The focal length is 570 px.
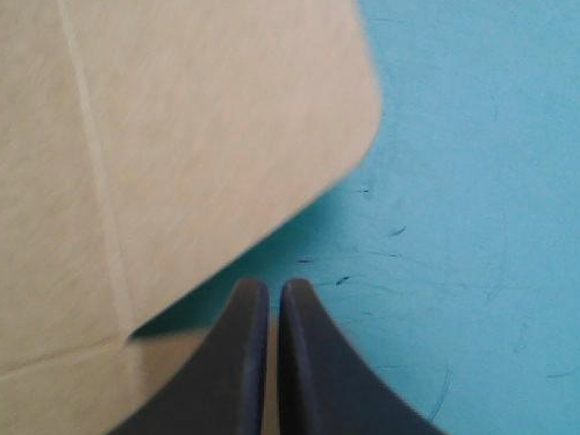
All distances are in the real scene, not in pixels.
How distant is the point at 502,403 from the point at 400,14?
17.9cm

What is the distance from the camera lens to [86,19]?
0.882 ft

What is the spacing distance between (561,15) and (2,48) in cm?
27.0

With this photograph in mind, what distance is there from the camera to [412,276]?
10.04 inches

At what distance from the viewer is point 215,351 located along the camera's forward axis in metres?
0.09

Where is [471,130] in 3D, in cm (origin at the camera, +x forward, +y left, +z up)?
(26.5, -8.3, 4.0)

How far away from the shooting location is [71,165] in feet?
0.86

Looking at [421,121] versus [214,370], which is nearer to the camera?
[214,370]

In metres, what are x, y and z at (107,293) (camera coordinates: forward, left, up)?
(0.251, 0.079, -0.033)

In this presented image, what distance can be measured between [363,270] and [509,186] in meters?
0.07

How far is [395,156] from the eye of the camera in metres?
0.26

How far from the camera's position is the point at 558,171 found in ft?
0.86

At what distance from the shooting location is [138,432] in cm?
6.9

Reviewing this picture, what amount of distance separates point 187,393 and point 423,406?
189 mm

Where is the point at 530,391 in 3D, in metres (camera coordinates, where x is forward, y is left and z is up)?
(0.247, -0.097, -0.070)

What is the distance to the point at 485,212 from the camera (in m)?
0.26

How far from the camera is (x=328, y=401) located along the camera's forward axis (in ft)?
0.26

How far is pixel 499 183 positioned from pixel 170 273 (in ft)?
0.49

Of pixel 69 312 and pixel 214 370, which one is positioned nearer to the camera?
pixel 214 370
